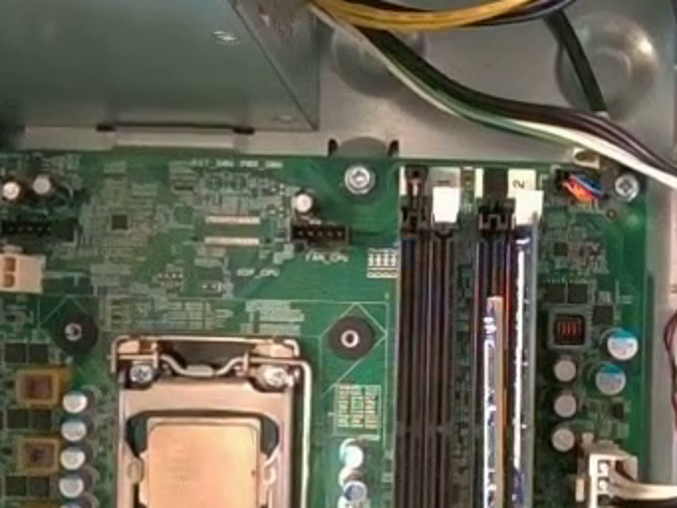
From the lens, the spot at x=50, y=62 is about 18.3 centimeters away.
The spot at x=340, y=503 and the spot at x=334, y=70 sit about 12.4 centimeters from each other.
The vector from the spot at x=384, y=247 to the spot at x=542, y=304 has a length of 4.7 centimeters.
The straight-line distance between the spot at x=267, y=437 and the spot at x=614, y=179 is 11.7 centimeters.
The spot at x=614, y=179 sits 20.8 centimeters from the camera.
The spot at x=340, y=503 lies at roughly 21.5 centimeters from the camera.
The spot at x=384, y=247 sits 22.0 centimeters from the camera.
